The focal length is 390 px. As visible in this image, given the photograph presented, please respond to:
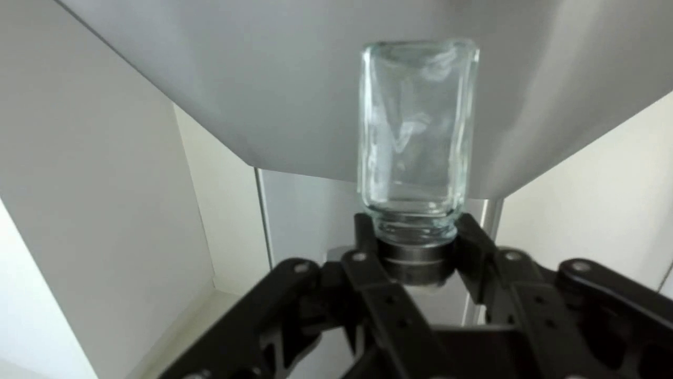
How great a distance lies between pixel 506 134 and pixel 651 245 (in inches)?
16.89

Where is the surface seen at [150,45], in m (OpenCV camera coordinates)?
(-0.152, -0.118, 0.318)

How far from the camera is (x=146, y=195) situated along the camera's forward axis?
26.97 inches

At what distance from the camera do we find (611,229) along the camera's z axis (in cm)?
55.7

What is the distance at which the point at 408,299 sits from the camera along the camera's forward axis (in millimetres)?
96

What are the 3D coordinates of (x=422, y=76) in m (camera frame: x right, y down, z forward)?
(0.031, -0.040, 0.136)

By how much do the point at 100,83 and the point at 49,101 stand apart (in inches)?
3.21

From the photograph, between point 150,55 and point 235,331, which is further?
point 150,55

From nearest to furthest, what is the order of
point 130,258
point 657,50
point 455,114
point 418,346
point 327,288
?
point 418,346, point 327,288, point 455,114, point 657,50, point 130,258

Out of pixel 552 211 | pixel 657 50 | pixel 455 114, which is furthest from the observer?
pixel 552 211

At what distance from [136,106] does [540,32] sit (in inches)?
24.10

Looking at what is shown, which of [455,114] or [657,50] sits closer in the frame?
[455,114]

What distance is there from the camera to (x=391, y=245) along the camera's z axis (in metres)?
0.14

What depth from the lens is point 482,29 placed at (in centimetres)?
23.1

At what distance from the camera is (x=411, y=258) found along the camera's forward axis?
0.14 m

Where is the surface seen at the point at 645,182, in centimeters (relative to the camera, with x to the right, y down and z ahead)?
(40.8, -0.9, 50.8)

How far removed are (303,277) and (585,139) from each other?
0.26m

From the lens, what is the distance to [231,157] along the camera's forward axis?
72.9 centimetres

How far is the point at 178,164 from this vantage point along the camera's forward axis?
0.75 m

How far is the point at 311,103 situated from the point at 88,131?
418 mm

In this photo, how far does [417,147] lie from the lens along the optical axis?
5.68 inches

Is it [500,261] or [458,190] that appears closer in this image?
[500,261]

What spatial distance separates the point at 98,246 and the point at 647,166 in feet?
2.59
